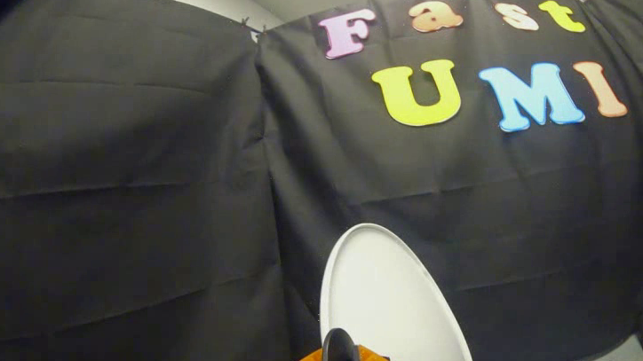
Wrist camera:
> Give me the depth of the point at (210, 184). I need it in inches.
Around 35.1 inches
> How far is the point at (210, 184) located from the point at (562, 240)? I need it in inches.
Around 48.0 inches
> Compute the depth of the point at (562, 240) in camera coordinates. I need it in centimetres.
Around 73.8 centimetres
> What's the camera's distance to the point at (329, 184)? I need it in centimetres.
Around 104.5 centimetres
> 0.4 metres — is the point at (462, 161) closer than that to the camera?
No
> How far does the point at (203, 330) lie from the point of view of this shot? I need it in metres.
Around 0.682 metres
